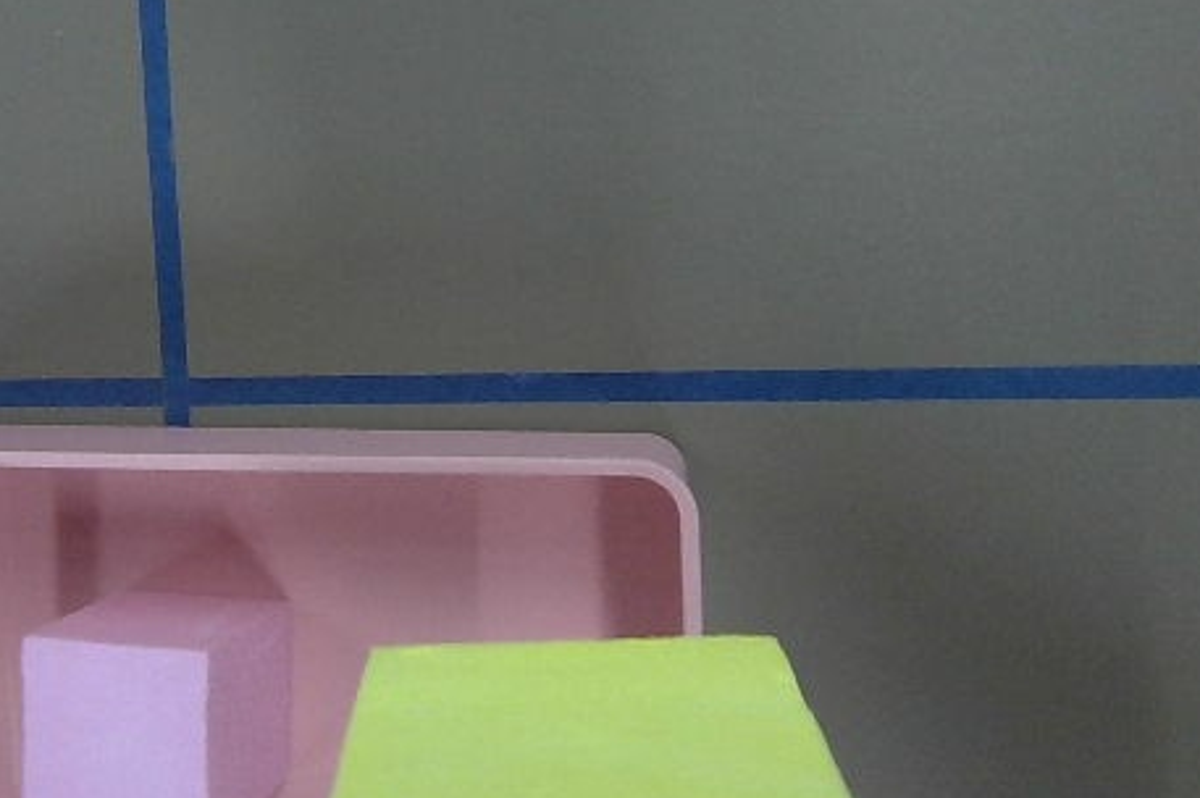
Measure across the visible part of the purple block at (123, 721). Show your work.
True size ≈ 8.3 cm
Edges: (24, 721), (287, 721)
Size in the image = 287 − 24 = 263 px
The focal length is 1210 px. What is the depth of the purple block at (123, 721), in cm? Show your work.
Depth = focal length × true size / size in the image = 1210 × 8.3 / 263 = 38.2 cm
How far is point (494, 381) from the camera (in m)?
0.40
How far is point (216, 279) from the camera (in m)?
0.42
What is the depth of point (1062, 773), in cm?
36.5
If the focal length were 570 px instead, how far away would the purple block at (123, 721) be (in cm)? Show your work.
Depth = focal length × true size / size in the image = 570 × 8.3 / 263 = 18.0 cm
